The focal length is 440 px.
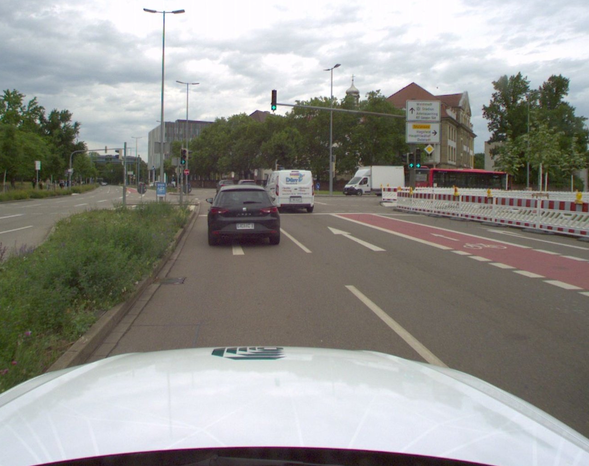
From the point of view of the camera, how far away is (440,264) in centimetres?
858

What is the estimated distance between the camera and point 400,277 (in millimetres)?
7438

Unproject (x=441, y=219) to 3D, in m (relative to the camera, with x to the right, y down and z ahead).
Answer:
(6.03, -0.65, 19.23)

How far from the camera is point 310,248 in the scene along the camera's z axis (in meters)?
10.3

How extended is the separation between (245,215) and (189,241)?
8.09ft

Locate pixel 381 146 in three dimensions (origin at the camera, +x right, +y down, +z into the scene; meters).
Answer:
(15.21, -15.26, 78.91)

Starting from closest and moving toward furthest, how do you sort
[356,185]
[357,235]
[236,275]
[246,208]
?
1. [236,275]
2. [246,208]
3. [357,235]
4. [356,185]

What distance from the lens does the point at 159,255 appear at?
7289mm

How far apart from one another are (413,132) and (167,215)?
1537 centimetres

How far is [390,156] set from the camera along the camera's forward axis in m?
79.9

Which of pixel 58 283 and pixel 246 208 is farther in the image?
pixel 246 208

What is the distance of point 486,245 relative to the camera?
10915 millimetres

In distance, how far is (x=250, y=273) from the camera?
765 centimetres

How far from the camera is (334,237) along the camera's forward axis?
12262mm

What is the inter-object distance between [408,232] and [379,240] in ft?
6.48

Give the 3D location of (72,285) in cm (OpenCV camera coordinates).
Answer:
(-262, 62, 499)

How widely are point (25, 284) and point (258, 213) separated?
5111 millimetres

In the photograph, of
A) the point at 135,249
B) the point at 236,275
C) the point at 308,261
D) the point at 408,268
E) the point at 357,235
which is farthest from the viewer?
the point at 357,235

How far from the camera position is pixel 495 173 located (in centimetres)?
4616

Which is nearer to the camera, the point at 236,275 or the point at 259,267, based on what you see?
the point at 236,275

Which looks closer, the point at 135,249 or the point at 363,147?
the point at 135,249

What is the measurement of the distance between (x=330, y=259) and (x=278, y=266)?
4.03ft

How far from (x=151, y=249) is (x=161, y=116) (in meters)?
21.6
